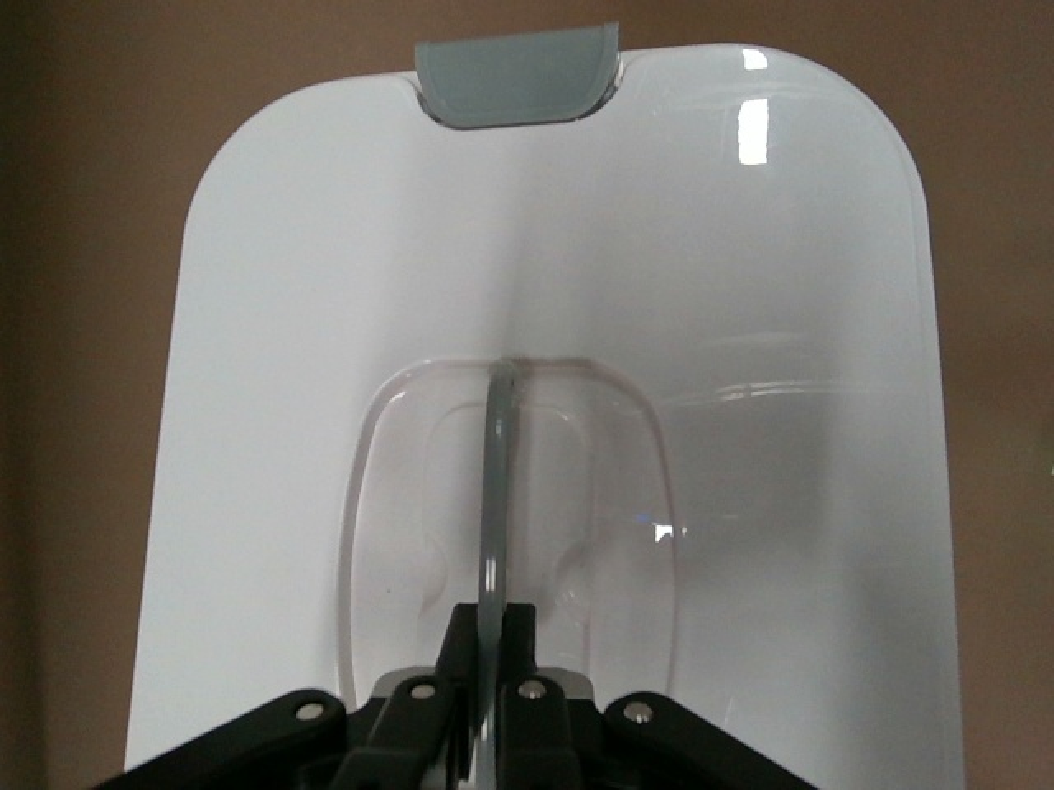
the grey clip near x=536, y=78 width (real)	0.030 m
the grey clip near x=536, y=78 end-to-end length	0.068 m
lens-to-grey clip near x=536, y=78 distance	0.218 m
